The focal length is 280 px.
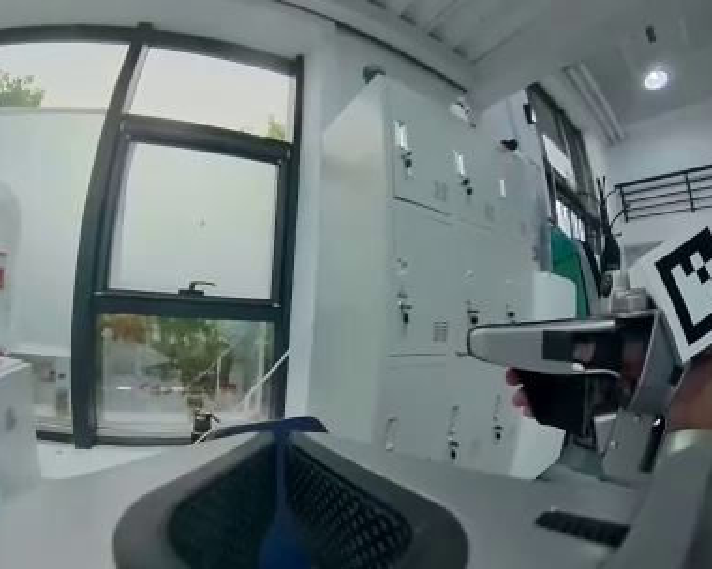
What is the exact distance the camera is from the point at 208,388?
125.6 centimetres

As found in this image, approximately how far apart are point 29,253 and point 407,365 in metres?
1.682

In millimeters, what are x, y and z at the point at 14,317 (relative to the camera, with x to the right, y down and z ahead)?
(-1535, 143, 701)

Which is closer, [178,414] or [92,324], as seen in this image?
[92,324]

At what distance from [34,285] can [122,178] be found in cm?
67.9

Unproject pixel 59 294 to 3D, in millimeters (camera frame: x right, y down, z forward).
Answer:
(-1325, 36, 841)

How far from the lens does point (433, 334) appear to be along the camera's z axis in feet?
3.044

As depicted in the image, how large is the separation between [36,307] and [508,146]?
2414 millimetres

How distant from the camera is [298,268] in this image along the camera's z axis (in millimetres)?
1376

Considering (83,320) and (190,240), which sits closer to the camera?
(83,320)

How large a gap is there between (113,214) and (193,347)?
766 mm

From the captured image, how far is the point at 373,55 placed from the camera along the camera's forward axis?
1.587 metres

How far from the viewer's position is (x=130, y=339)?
1047mm

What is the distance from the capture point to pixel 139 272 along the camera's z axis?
106.3 centimetres

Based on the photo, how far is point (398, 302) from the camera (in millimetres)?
848

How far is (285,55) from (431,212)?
1.523 metres

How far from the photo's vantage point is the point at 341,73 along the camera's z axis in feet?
4.642

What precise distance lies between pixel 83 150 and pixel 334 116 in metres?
1.290

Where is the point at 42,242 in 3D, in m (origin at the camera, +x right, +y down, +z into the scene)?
(-1.410, -0.220, 0.796)

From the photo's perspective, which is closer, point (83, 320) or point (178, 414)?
point (83, 320)

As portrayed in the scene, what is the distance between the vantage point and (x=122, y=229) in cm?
102.0
